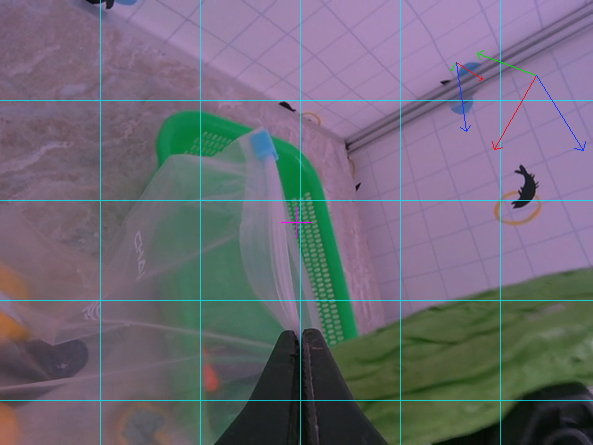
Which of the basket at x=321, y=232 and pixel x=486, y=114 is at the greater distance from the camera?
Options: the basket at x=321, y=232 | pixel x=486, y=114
pixel x=486, y=114

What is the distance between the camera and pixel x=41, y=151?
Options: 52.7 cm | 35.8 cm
35.8 cm

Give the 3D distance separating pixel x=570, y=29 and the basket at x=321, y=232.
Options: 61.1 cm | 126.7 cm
61.1 cm

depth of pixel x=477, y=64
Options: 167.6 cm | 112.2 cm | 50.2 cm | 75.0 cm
75.0 cm

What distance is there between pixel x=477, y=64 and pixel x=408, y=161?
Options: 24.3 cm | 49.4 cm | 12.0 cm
24.3 cm

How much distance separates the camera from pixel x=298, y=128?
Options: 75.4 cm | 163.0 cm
75.4 cm

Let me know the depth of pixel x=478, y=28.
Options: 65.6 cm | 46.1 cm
65.6 cm

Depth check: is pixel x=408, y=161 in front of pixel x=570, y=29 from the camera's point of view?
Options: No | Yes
No

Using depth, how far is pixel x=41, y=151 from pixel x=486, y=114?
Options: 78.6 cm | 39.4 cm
78.6 cm

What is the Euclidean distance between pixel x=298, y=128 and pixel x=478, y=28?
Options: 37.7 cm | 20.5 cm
37.7 cm

